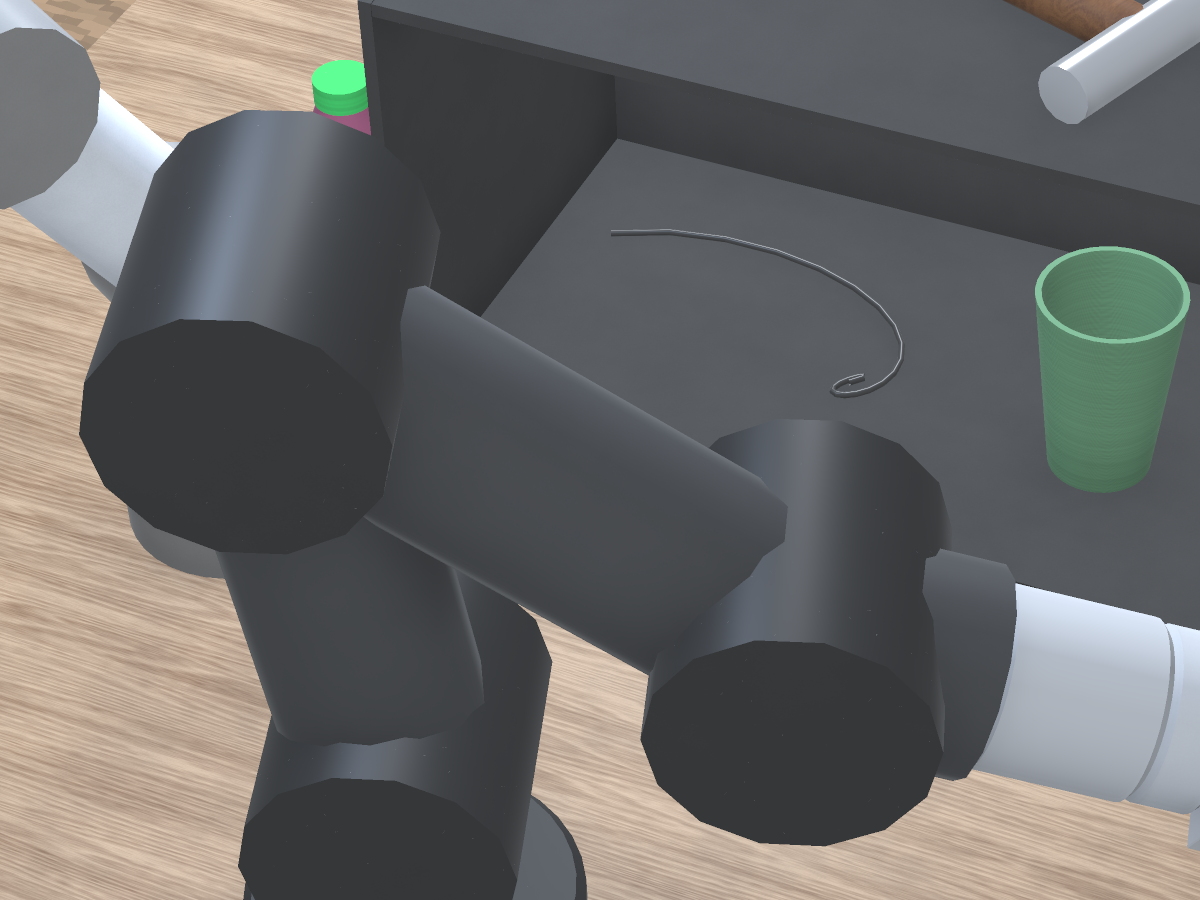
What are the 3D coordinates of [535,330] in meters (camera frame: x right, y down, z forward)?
(-0.033, -0.060, 1.685)

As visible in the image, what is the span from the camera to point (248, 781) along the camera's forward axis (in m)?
1.47

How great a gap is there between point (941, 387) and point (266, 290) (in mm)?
596

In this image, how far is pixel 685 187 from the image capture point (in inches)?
69.66

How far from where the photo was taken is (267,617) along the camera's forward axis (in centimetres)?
122.6

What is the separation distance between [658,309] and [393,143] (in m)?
0.21

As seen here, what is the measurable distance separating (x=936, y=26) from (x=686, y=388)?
0.876 ft

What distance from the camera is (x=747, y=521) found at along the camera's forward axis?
1196 millimetres

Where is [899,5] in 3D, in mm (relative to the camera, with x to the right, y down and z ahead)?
(132, -196, 1469)

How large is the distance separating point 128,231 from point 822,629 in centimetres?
41.2

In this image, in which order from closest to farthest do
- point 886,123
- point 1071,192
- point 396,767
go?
1. point 396,767
2. point 886,123
3. point 1071,192

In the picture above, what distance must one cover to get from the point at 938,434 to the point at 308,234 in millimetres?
545

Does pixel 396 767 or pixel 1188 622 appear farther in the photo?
pixel 1188 622

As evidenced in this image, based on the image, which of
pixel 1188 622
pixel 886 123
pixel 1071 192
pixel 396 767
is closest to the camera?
pixel 396 767

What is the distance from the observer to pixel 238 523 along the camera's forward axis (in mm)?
1164

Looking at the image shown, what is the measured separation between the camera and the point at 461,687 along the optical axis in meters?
1.27

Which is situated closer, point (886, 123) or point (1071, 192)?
point (886, 123)

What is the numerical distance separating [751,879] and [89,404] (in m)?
0.42

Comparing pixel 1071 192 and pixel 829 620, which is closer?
pixel 829 620

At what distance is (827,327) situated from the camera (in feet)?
5.51

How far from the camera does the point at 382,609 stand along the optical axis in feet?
4.00

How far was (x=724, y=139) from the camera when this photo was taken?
1.77 metres

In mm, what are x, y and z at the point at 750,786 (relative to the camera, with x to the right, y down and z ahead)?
(55, 123, 1214)
